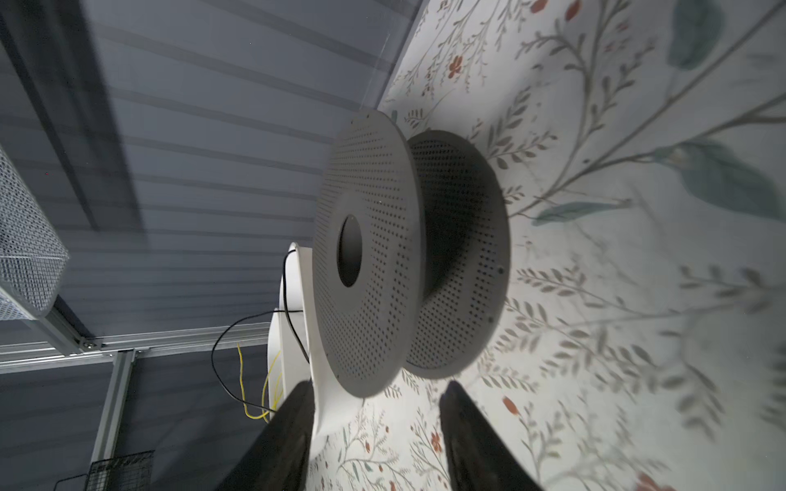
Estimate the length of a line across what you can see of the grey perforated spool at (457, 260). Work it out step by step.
True size ≈ 16.1 cm
Endpoints: (456, 372), (460, 138)
Size in the image = √((460 - 456)² + (372 - 138)²) = 234 px
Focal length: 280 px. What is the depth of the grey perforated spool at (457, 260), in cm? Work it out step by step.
Depth = focal length × true size / size in the image = 280 × 16.1 / 234 = 19.3 cm
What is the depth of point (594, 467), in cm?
12.4
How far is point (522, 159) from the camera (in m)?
0.161
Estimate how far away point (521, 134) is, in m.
0.163
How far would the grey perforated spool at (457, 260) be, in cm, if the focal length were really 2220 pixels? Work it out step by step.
Depth = focal length × true size / size in the image = 2220 × 16.1 / 234 = 152.7 cm
